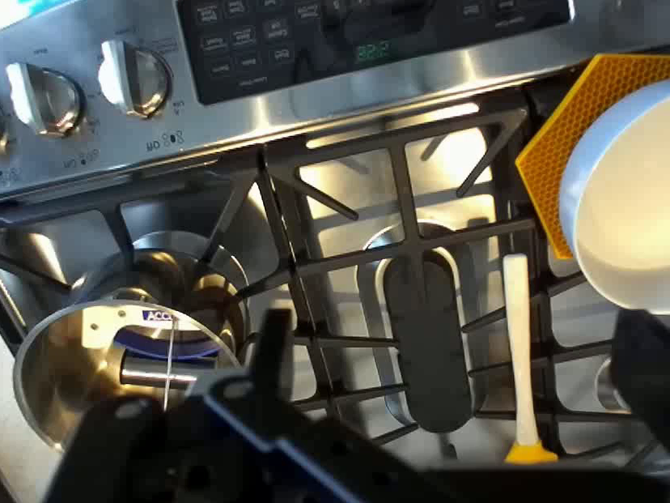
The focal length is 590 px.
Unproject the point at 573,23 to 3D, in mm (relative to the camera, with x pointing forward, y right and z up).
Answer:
(454, 181, 172)

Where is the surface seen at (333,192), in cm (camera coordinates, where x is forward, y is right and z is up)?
(52.3, -0.1, 5.2)

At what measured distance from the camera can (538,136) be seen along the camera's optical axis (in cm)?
46.5

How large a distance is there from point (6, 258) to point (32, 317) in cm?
9.1

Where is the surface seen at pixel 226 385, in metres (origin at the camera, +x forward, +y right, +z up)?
(0.115, -0.021, -0.026)

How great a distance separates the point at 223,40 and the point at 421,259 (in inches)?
10.05

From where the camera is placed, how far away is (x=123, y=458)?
9.4 cm

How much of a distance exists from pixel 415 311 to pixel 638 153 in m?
0.240

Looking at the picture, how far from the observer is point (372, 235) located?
1.791ft

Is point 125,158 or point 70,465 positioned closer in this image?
point 70,465

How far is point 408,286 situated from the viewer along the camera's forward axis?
0.574 metres

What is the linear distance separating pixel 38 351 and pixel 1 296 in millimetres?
129

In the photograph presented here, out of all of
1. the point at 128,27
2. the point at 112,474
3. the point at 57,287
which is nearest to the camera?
the point at 112,474

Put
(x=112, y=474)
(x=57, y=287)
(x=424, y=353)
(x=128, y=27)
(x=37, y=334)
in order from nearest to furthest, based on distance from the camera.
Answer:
(x=112, y=474)
(x=37, y=334)
(x=128, y=27)
(x=57, y=287)
(x=424, y=353)

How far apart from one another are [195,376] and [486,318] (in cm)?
28.1

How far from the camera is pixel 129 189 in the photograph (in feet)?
1.599

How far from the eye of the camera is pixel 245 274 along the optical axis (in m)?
0.556

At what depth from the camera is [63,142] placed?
0.482m

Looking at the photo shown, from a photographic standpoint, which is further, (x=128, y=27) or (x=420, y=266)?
(x=420, y=266)

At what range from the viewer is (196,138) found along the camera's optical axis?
18.91 inches

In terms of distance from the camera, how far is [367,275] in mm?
575

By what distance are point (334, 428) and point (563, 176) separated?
425mm

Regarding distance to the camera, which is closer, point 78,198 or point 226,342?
point 226,342
